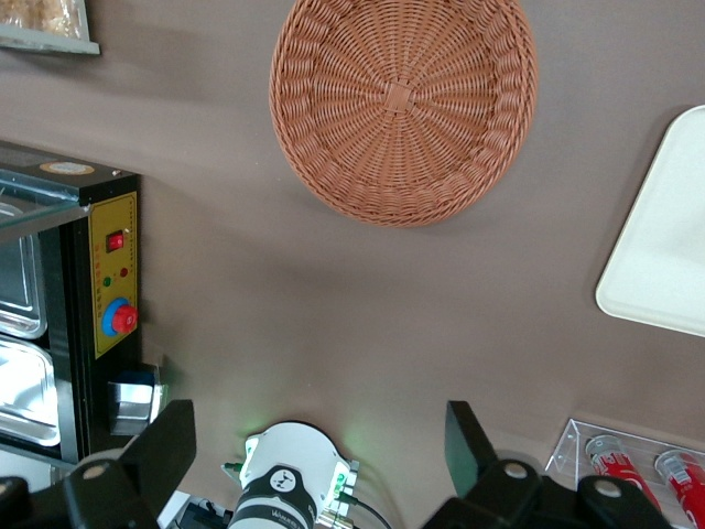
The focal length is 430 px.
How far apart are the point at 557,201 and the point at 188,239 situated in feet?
1.688

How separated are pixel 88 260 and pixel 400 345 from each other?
0.441m

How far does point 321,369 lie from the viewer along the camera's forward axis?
685 millimetres

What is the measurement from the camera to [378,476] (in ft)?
2.455

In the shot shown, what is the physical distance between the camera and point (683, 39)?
45.2cm

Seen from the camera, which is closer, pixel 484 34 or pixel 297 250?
pixel 484 34

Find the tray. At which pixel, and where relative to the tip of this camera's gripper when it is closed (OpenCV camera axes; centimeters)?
(661, 254), offset (39.6, -7.3, 36.9)

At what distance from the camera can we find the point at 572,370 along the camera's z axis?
24.14 inches

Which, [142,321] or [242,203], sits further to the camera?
[142,321]

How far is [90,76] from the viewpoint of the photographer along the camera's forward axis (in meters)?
0.572

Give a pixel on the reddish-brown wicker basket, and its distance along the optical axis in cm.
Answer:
[401, 104], 51.1 cm

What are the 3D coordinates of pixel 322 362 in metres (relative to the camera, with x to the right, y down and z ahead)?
(-0.053, 0.145, 0.679)

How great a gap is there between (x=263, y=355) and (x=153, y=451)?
58.8cm

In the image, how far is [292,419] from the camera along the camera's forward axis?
73.0cm

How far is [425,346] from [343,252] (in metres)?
0.187

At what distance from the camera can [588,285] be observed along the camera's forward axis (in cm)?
56.4

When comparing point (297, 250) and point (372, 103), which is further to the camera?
point (297, 250)

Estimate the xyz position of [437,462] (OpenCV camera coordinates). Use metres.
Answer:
(0.138, 0.322, 0.715)

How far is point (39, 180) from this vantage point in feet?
1.651
